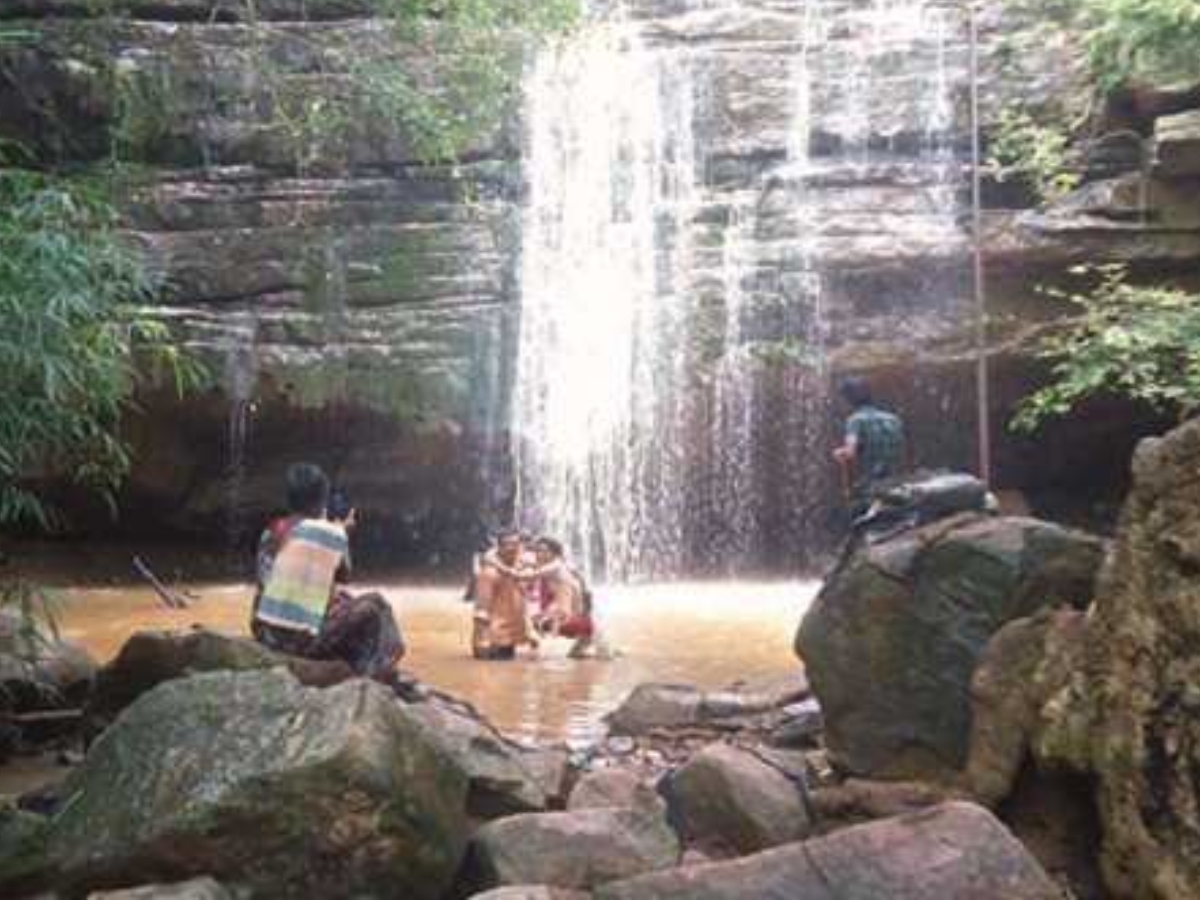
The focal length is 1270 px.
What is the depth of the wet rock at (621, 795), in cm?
446.9
